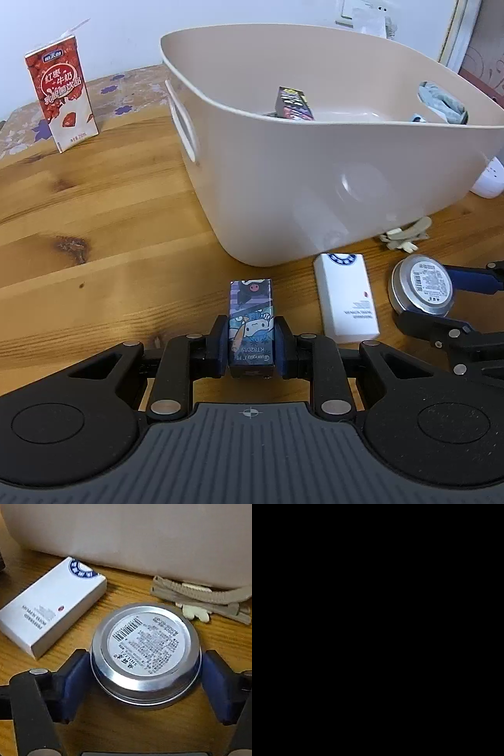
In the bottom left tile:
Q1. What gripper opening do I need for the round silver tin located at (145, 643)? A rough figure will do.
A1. 44 millimetres

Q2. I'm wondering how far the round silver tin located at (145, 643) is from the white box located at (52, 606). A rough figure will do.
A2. 64 millimetres

